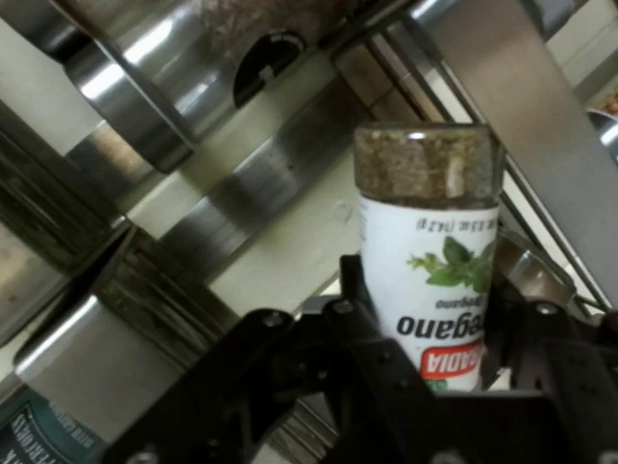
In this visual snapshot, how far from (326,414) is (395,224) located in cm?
11.2

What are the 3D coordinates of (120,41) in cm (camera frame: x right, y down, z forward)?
(-5.4, -5.5, 14.0)

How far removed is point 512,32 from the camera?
0.383 ft

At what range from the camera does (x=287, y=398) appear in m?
0.121

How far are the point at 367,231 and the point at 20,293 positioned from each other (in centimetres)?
8.8

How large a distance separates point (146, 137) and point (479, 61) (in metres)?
0.094

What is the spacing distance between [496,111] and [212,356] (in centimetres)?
9.2

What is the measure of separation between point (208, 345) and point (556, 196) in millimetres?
115

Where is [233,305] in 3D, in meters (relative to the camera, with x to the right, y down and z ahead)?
(-0.032, 0.032, 0.204)

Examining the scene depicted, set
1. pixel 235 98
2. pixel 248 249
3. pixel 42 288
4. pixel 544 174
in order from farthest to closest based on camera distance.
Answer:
pixel 248 249
pixel 235 98
pixel 544 174
pixel 42 288

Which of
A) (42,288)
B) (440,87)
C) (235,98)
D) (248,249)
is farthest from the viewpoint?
(248,249)

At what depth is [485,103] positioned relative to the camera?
0.392ft

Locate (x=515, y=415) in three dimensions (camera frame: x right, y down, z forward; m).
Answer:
(0.039, 0.035, 0.088)

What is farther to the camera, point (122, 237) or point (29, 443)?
point (122, 237)

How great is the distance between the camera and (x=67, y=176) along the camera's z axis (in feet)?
0.583

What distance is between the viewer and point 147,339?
0.374 feet

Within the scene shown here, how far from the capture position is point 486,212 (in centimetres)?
12.5

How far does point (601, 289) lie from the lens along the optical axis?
0.462ft

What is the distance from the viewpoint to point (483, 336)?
145 mm

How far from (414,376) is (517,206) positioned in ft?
0.382

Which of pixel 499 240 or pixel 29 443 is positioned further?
pixel 499 240

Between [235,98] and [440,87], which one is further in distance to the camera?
[440,87]

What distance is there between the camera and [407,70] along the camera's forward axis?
0.190 metres
